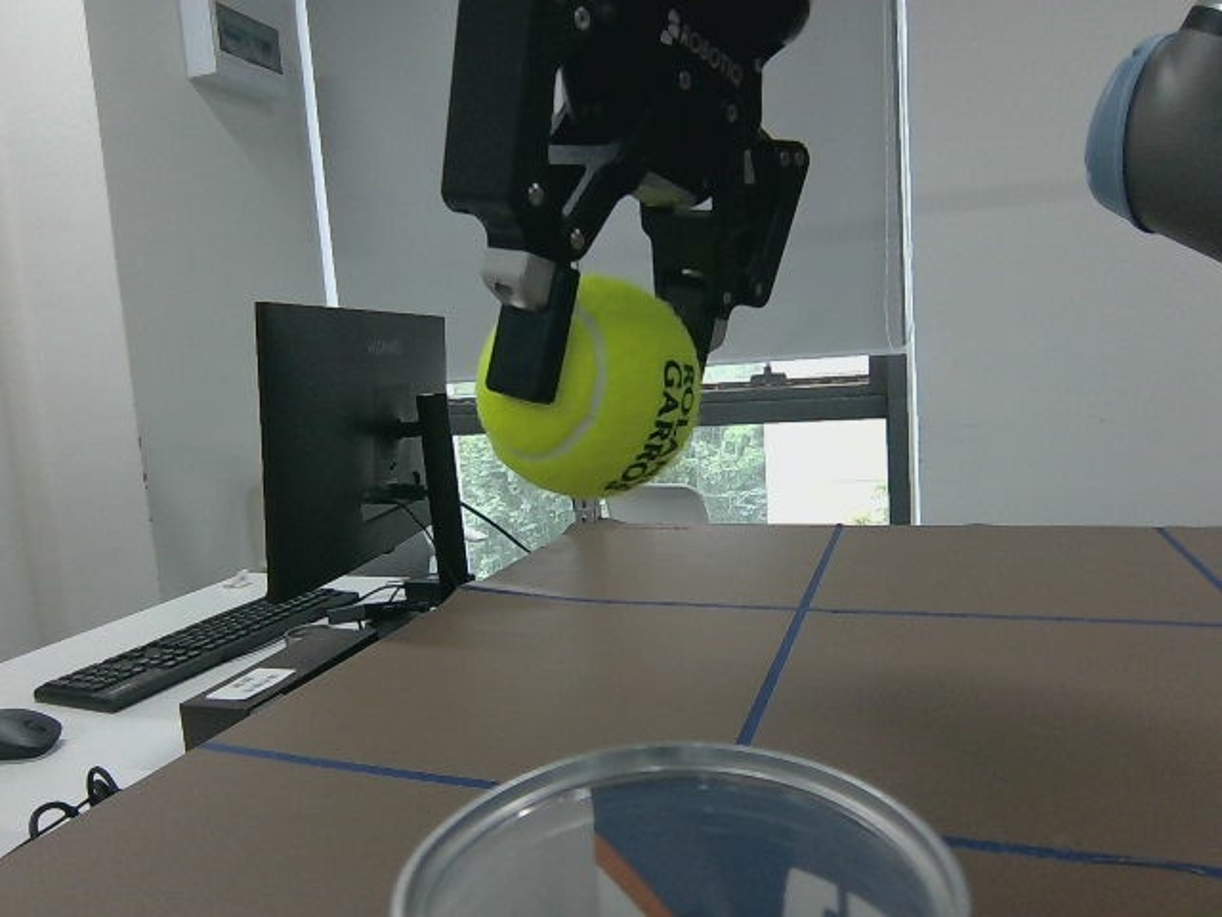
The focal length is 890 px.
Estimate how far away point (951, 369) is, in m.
2.274
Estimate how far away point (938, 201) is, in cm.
223.1
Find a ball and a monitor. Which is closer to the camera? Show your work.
Ball: pixel (617, 425), depth ≈ 26.4 cm
Monitor: pixel (354, 415), depth ≈ 107.6 cm
Depths: 26.4 < 107.6
Closer to the camera: ball
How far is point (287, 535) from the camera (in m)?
0.935
